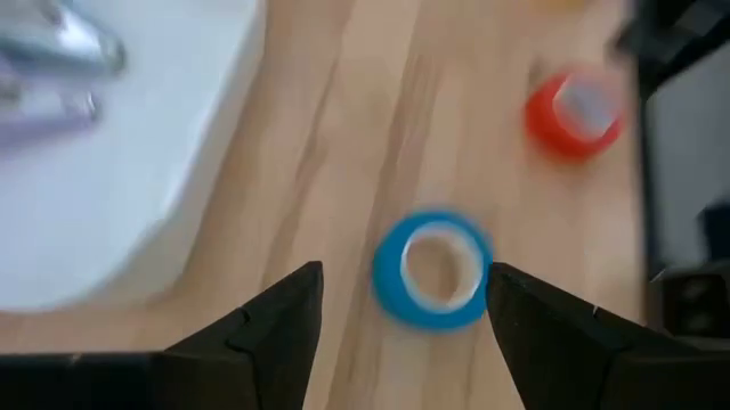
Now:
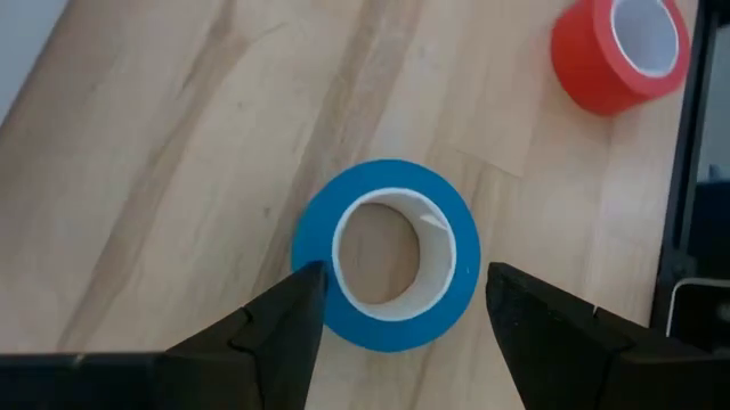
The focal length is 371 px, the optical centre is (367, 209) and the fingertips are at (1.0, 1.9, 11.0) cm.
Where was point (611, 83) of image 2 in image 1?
[570, 142]
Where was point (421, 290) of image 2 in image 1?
[461, 294]
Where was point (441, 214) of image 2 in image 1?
[466, 244]
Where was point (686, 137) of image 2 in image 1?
[641, 169]
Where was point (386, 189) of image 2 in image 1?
[427, 230]
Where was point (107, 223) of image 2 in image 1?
[257, 277]
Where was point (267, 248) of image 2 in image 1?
[355, 281]
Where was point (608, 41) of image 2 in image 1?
[560, 116]
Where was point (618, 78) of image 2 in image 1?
[573, 138]
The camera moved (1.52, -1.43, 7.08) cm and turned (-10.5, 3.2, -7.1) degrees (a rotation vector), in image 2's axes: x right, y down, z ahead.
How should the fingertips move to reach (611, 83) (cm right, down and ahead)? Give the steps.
In image 1: (570, 142)
Lens distortion: small
Without the rotation = (570, 142) rotated by (10.5, -3.2, 7.1) degrees = (563, 97)
Disparity in x = 563 - 611 = -48 px
Pixels from centre = 563 - 367 = 196 px
Depth = (focal length × move right - pixels from centre × move ahead) / disparity = (371 × 1.52 - 196 × 7.08) / (-48) = (563.92 - 1387.68) / (-48) = -823.76 / (-48) = 17.2 cm
Right of the camera ≈ 11.5 cm
Down from the camera ≈ -5.9 cm
From the fingertips = (right, down, depth) - fingertips = (11.5, -5.9, 17.2) - (1.0, 1.9, 11.0) = (10.5, -7.8, 6.2) cm
Between the fingers? no
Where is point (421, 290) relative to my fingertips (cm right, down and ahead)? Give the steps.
In image 1: (461, 294)
Lens distortion: small
Without the rotation = (461, 294) rotated by (10.5, -3.2, 7.1) degrees = (430, 233)
Disparity in y = 233 - 290 = -57 px
Pixels from centre = 233 - 209 = 24 px
Depth = (focal length × move down - pixels from centre × move ahead) / disparity = (371 × (-1.43) - 24 × 7.08) / (-57) = (-530.53 - 169.92) / (-57) = -700.45 / (-57) = 12.3 cm
Right of the camera = (x - centre x) × depth / focal length = (421 - 367) × 12.3 / 371 = 1.8 cm
Down from the camera = (y - centre y) × depth / focal length = (290 - 209) × 12.3 / 371 = 2.7 cm
From the fingertips = (right, down, depth) - fingertips = (1.8, 2.7, 12.3) - (1.0, 1.9, 11.0) = (0.8, 0.8, 1.3) cm
Between the fingers? maybe
